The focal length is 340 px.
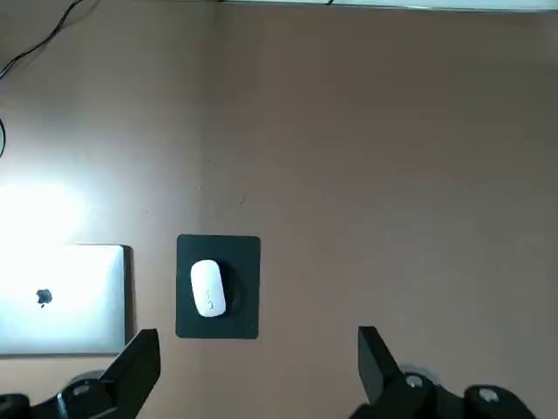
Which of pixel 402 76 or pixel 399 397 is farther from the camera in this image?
pixel 402 76

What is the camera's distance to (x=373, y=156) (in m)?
0.665

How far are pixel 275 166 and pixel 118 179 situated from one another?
1.007 feet

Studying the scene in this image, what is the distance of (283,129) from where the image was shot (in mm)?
657

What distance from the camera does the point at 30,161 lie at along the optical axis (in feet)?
2.114

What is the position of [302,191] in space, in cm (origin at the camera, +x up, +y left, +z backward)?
(3.8, -4.5, -66.4)

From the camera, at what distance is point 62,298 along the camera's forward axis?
651 mm

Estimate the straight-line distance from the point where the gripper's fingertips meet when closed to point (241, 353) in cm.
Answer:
57.6

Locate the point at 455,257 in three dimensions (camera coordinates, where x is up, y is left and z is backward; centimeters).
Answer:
(-9.5, -35.5, -68.0)

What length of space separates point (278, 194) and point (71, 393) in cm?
57.9

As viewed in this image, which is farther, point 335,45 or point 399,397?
point 335,45

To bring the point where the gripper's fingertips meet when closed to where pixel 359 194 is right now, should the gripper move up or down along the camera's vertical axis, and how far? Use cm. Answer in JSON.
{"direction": "up", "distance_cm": 8.8}

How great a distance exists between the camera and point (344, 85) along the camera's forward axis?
0.656 metres

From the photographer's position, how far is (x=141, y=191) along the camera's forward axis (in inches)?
25.76

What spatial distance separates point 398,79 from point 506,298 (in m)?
0.496

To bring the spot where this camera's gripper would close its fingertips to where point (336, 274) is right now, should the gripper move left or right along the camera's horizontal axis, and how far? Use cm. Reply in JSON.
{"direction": "right", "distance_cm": 12.0}

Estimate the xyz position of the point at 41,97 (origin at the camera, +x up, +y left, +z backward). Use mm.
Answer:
(217, 456, -639)

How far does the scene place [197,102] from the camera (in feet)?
2.129

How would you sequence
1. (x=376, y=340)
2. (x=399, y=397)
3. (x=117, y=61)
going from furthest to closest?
(x=117, y=61)
(x=376, y=340)
(x=399, y=397)

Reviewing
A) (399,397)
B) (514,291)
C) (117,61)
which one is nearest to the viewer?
(399,397)

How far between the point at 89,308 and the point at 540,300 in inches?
35.83

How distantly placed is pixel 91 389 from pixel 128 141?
0.631m

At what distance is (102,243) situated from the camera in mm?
657

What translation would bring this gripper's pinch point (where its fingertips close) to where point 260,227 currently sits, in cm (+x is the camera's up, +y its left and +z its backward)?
(2.3, 3.1, -51.0)

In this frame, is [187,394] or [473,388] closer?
[473,388]

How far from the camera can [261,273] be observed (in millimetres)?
671

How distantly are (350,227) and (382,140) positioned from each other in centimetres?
18.2
